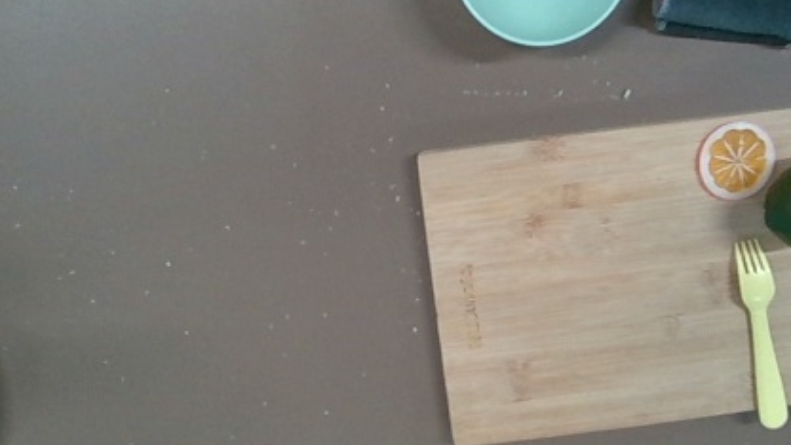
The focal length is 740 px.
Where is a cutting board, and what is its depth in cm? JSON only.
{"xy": [588, 307], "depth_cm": 56.2}
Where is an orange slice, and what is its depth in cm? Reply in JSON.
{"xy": [736, 158], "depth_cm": 53.8}
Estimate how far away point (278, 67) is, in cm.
53.6
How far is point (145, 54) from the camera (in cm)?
53.3
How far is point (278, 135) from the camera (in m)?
0.546
